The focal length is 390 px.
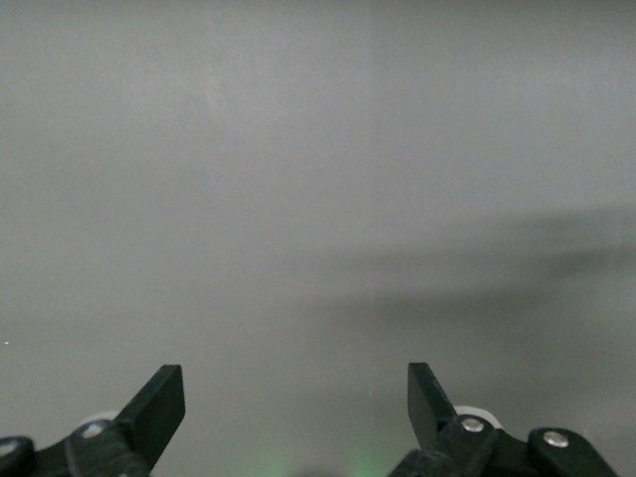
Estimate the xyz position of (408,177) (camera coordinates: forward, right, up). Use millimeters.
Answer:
(542, 124, 92)

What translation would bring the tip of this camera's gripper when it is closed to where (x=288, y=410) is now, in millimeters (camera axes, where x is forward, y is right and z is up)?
(460, -42, -211)

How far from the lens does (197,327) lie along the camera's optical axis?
1.940 feet

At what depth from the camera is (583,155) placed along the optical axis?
0.537 m

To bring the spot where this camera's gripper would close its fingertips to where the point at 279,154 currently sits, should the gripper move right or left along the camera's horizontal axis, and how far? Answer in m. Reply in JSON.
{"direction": "left", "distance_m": 0.047}

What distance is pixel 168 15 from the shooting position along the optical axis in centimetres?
49.5

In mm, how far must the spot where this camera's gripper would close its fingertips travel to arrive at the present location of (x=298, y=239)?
403

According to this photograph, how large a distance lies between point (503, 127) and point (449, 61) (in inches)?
4.60

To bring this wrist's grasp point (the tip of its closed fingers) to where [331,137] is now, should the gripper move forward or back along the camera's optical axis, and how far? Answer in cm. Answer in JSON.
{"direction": "forward", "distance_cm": 36.5}

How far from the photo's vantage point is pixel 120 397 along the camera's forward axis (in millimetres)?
617

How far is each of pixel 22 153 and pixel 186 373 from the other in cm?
39.6

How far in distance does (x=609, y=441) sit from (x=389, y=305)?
0.451 m

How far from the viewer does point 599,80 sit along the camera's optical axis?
51.5 centimetres

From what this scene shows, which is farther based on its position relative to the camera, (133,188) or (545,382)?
(545,382)

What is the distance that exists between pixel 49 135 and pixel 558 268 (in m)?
0.757

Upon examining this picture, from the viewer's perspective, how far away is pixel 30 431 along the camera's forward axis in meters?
0.630

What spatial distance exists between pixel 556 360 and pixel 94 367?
2.407ft

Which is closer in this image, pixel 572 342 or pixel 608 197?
pixel 608 197

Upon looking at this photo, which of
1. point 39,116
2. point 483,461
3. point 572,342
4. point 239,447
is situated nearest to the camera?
point 483,461

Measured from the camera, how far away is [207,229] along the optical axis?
1.828ft

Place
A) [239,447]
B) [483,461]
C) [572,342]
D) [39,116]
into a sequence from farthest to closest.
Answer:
[239,447] → [572,342] → [39,116] → [483,461]

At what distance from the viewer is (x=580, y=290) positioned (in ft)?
1.906

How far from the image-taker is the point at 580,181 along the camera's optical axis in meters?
0.545

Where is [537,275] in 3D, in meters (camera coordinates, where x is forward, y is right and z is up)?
(0.576, 0.325, -0.050)

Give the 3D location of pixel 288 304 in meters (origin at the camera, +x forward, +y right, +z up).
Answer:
(0.583, -0.049, -0.093)

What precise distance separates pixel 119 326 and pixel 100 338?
38 mm

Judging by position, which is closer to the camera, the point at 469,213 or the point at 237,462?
the point at 469,213
